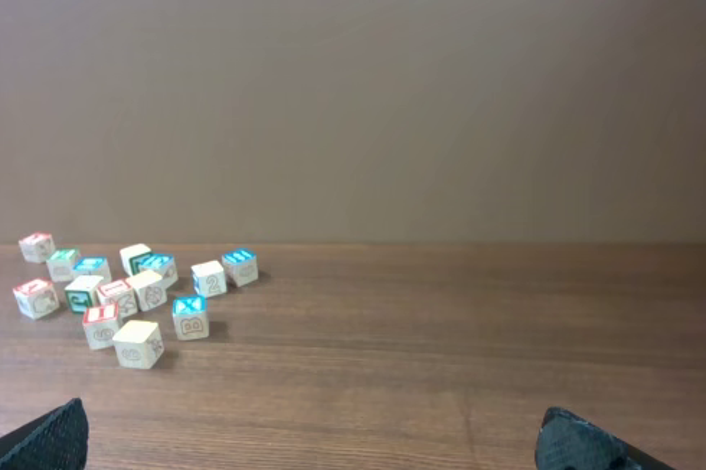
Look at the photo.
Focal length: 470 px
- the red-lettered cube @ x=101, y=317 grasp width: 33 millimeters
- measured depth of the red-lettered cube @ x=101, y=317: 436 millimeters
